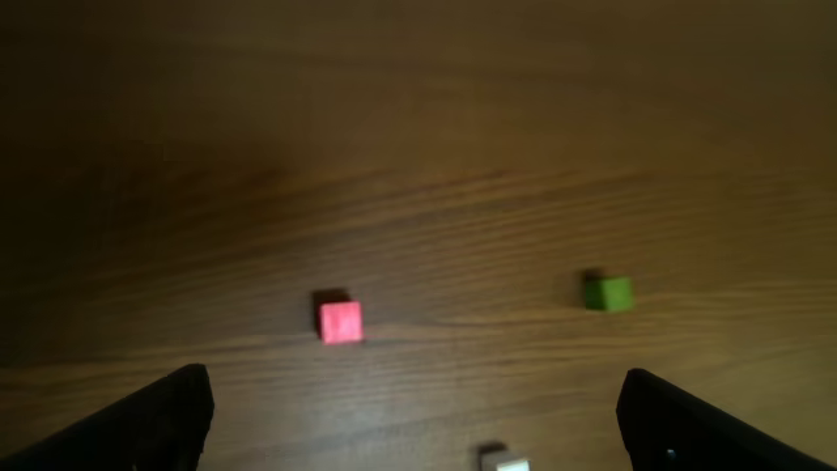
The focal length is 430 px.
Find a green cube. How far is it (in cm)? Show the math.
Pixel: (608, 292)
Edges: (585, 295), (632, 295)
Size in pixels = 632 − 585 = 47 px
Physical size ≈ 3.8 cm
Depth = focal length × physical size / size in pixels = 430 × 3.8 / 47 = 34.8 cm
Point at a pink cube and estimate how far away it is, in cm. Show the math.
Pixel: (341, 319)
Edges: (321, 323), (362, 321)
Size in pixels = √((362 − 321)² + (323 − 321)²) = 41 px
Physical size ≈ 2.7 cm
Depth = focal length × physical size / size in pixels = 430 × 2.7 / 41 = 28.3 cm
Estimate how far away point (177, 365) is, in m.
0.273
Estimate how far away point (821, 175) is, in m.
0.505
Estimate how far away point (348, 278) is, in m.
0.316
